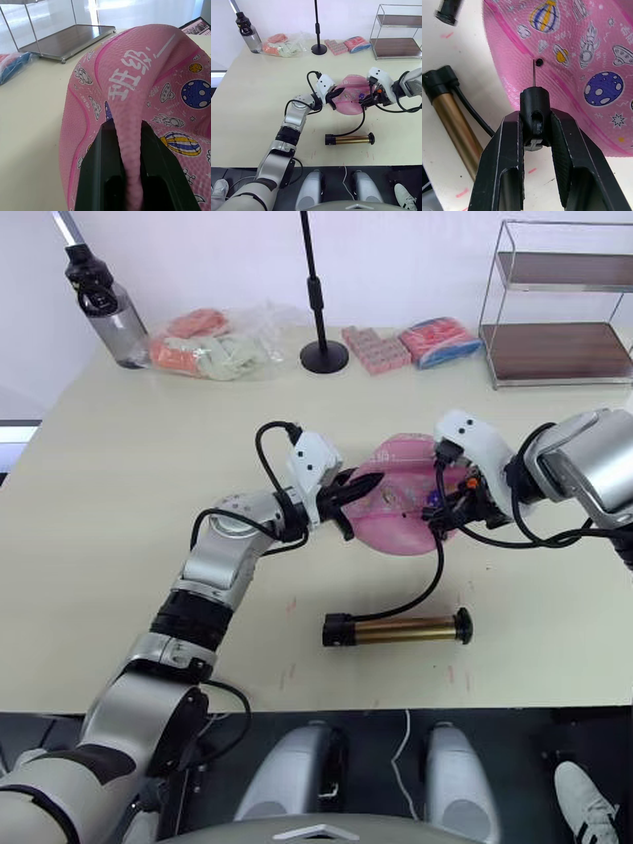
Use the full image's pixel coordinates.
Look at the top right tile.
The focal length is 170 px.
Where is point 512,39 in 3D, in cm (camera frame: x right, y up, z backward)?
(-1.2, 5.1, -13.2)

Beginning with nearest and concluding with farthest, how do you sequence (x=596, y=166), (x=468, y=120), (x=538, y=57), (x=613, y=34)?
1. (x=596, y=166)
2. (x=613, y=34)
3. (x=538, y=57)
4. (x=468, y=120)

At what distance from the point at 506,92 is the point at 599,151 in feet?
0.320

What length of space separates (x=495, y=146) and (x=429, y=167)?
22.5 cm

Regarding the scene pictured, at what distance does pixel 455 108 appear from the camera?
219 millimetres

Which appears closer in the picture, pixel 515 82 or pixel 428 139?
pixel 515 82

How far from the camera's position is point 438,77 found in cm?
22.2

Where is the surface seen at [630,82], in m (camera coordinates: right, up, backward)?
(0.061, 0.013, -0.105)

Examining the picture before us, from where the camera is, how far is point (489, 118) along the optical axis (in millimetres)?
226

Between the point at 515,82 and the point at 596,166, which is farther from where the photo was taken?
the point at 515,82

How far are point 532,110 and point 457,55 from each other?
0.198 meters

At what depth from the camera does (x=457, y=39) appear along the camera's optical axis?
9.63 inches

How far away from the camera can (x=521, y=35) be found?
129 millimetres

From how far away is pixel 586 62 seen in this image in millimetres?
122

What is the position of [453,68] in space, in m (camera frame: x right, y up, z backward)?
(-0.108, 0.053, -0.243)

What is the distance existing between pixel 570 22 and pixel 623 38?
3.8cm

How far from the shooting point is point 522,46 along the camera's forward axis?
131mm

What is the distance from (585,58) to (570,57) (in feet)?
0.035

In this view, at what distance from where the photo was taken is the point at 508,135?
73 mm

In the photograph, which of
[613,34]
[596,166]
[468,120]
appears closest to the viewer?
[596,166]

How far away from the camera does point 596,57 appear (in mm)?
116

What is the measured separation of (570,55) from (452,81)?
167 mm

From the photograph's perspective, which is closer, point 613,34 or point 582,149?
point 582,149
